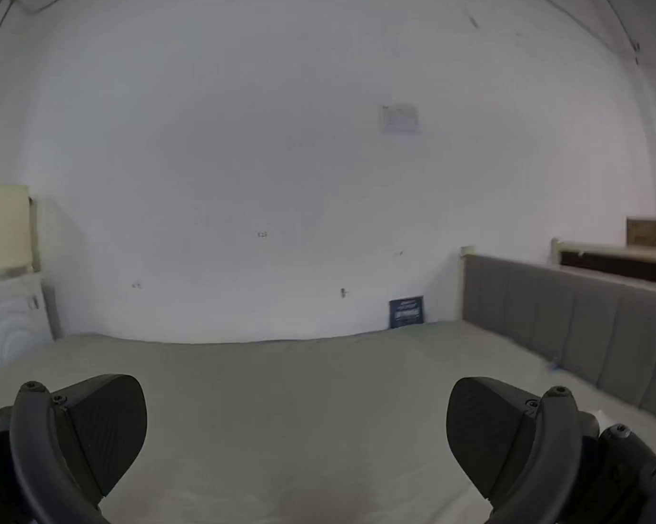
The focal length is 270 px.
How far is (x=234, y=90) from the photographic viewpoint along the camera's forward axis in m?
1.032

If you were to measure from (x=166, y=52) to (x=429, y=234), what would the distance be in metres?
1.653

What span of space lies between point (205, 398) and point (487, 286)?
1116 mm

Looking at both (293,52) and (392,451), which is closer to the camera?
(392,451)

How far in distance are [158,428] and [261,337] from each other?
677mm

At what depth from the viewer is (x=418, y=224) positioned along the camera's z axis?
1.217 metres

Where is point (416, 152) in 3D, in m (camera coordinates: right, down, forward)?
(0.428, -0.509, 1.177)

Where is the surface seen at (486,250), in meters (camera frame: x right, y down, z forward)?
(0.837, -0.048, 1.282)

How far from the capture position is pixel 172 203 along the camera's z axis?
3.473 ft

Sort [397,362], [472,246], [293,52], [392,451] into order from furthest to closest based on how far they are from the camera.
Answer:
[472,246]
[293,52]
[397,362]
[392,451]

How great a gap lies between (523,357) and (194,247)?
1.338 m

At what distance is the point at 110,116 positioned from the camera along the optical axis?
950 millimetres

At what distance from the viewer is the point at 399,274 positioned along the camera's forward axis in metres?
1.230

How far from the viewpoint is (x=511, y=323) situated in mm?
844

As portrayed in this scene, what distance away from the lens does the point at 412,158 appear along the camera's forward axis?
3.865 feet

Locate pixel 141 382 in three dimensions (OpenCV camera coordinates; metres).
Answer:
(-0.610, 0.417, 0.702)

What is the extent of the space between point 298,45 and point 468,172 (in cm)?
106.1

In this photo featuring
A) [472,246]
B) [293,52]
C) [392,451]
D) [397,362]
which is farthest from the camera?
[472,246]

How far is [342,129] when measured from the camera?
1.117 meters

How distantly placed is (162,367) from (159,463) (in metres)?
0.516

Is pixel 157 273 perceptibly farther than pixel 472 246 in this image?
No

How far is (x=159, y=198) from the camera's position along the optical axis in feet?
3.436
